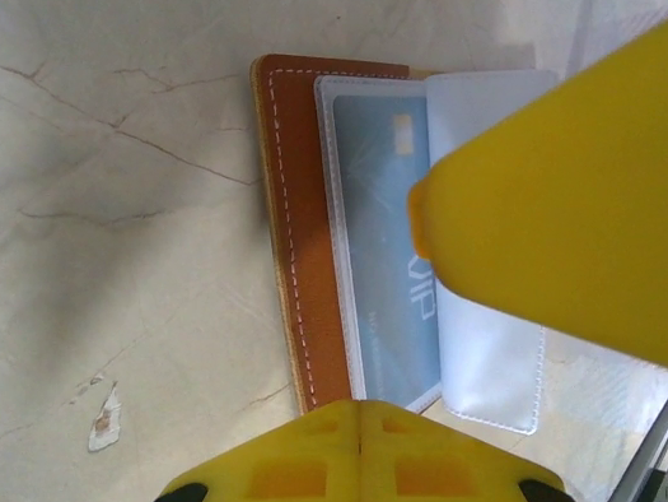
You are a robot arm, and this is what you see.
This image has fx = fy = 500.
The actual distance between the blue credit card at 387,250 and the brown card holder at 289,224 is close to 31 millimeters.
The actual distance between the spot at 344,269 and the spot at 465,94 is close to 61 millimeters.
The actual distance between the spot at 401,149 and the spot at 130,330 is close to 81 millimeters.
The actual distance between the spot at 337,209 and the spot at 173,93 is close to 43 millimeters.
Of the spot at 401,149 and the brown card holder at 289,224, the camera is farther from the spot at 401,149.
